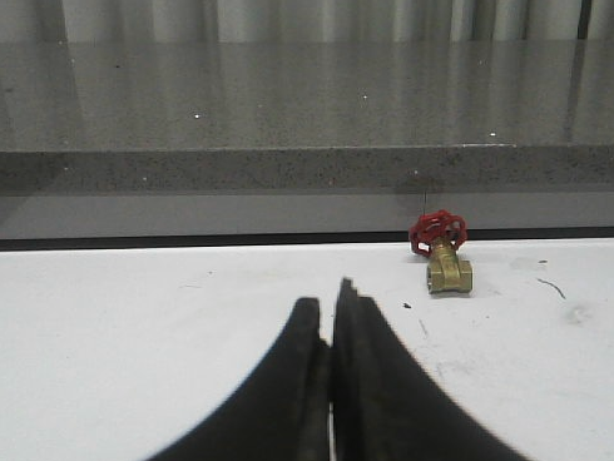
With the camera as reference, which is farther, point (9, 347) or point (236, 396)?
point (9, 347)

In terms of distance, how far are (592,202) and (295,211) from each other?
0.280 metres

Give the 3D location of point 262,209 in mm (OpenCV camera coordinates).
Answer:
(-42, -20, 583)

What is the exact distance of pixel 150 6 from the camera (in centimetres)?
101.0

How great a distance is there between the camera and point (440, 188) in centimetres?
56.8

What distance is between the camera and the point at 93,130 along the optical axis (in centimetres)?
60.8

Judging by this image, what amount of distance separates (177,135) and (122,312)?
0.184m

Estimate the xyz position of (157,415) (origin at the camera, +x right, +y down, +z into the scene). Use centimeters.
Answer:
(-9.0, 11.2, 38.6)

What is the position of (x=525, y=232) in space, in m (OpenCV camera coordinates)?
(0.212, 0.002, 0.589)

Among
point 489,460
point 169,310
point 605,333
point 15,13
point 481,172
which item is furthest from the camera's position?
point 15,13

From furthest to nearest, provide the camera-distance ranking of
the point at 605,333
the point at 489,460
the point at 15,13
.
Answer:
the point at 15,13 > the point at 605,333 > the point at 489,460

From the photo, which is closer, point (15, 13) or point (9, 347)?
point (9, 347)

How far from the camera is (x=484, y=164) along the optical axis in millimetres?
553

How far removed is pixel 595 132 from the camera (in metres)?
0.566

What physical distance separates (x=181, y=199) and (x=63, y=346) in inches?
6.96

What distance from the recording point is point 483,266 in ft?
1.762

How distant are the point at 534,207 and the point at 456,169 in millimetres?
87

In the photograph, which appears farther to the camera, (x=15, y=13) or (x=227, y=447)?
(x=15, y=13)

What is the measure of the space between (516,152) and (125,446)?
393 mm

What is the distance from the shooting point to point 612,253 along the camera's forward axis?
0.549m

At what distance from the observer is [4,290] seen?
528 mm

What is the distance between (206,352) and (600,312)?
0.297 m

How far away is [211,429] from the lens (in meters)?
0.075
